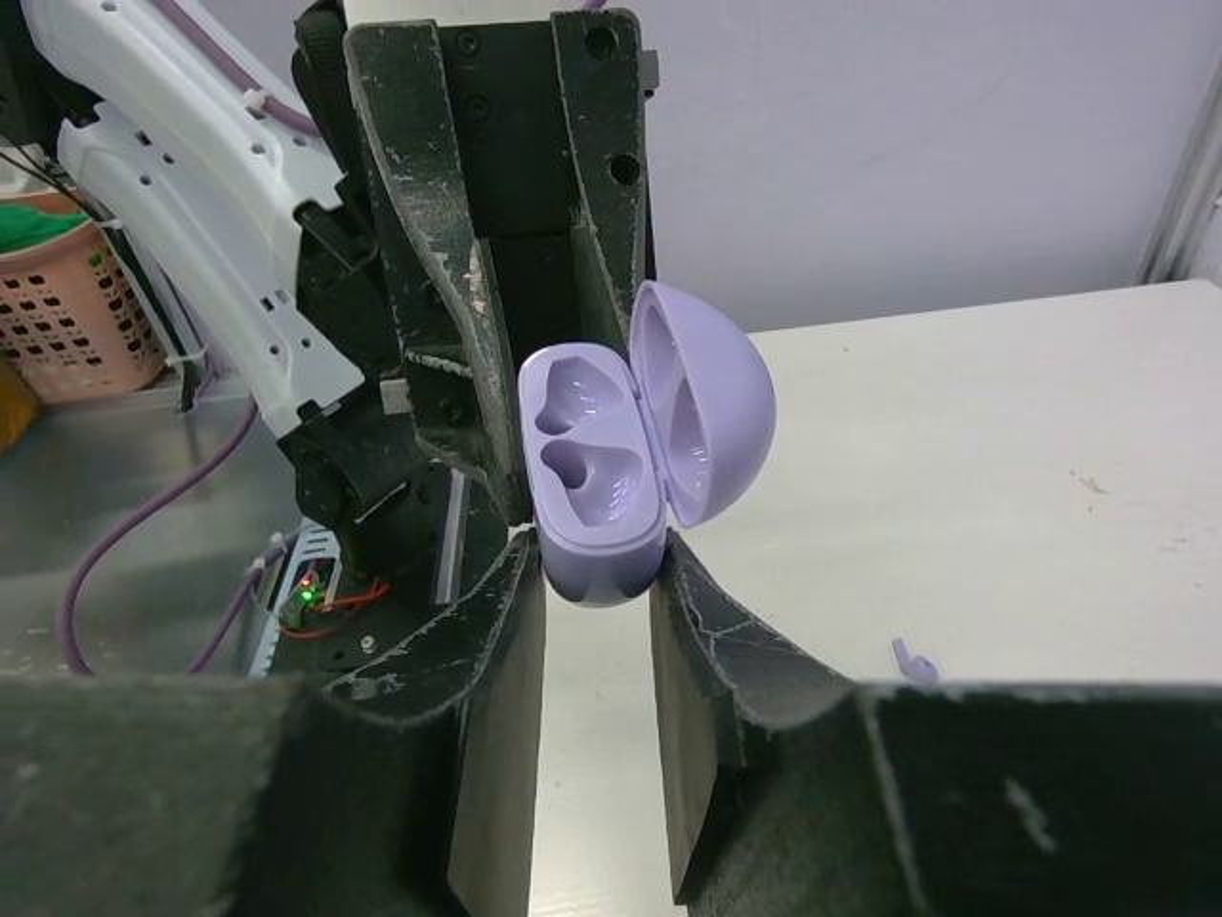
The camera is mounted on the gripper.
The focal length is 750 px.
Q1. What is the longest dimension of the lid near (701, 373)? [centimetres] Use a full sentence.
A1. Based on the photo, the length of the lid near (701, 373) is estimated at 3.4 cm.

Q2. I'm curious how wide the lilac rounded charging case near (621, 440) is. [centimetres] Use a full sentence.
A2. The width of the lilac rounded charging case near (621, 440) is 4.3 cm.

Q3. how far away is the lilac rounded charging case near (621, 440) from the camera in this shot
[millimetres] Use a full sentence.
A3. The z-distance from the camera to the lilac rounded charging case near (621, 440) is 123 mm.

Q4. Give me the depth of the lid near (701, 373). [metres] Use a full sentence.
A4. The lid near (701, 373) has a depth from the camera of 0.110 m.

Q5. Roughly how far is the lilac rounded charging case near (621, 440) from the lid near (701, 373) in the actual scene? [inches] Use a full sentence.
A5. The Euclidean distance from the lilac rounded charging case near (621, 440) to the lid near (701, 373) measures 0.8 in.

